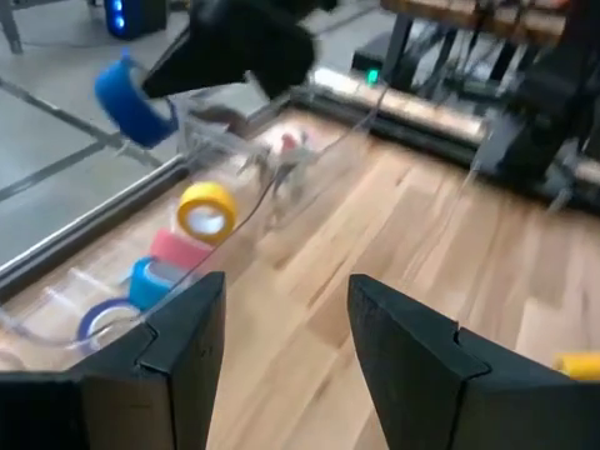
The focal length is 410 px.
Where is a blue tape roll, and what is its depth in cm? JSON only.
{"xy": [145, 126], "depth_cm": 27.0}
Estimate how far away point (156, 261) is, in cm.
36.6
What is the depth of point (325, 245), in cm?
46.1
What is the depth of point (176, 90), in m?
0.293
